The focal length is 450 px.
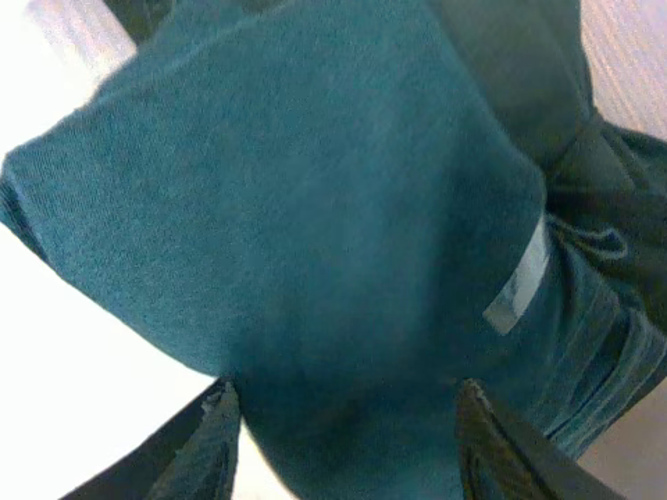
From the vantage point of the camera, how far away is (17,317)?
8.49 inches

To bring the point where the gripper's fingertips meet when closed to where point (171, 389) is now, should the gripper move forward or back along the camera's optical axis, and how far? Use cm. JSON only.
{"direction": "forward", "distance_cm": 13.2}

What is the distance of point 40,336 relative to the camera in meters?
0.217

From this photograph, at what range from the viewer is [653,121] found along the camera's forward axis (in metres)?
0.281

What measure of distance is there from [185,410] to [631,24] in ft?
1.131

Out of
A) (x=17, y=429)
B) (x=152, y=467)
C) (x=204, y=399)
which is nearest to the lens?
(x=152, y=467)

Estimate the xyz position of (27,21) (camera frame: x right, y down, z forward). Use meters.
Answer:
(-0.147, -0.110, 0.219)

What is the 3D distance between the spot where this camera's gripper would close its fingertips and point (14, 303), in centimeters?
19.5

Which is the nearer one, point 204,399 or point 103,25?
point 204,399

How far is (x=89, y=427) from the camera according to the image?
0.218 m

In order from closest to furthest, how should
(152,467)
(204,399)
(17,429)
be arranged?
1. (152,467)
2. (204,399)
3. (17,429)

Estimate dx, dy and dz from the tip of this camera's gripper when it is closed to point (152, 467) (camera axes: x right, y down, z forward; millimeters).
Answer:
(-27, -6, -34)

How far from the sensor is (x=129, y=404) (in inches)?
8.73

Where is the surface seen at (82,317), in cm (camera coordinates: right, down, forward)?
(-12.1, 3.3, 22.1)

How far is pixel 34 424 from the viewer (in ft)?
0.702

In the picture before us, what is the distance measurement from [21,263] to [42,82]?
0.286 ft

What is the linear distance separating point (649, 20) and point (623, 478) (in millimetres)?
293

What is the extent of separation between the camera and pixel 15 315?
0.216 meters

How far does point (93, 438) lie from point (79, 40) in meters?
0.193

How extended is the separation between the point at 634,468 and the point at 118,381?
0.995 ft

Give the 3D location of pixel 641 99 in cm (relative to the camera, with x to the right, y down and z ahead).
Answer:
(19.8, -9.7, 28.0)

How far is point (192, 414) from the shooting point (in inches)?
2.93

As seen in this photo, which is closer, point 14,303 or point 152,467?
point 152,467

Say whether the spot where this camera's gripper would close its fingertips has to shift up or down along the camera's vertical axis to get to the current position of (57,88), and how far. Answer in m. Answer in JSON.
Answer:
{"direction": "up", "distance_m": 0.113}

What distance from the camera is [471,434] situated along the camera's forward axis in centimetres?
8.0

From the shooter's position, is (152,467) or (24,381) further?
(24,381)

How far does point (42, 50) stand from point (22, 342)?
0.140 meters
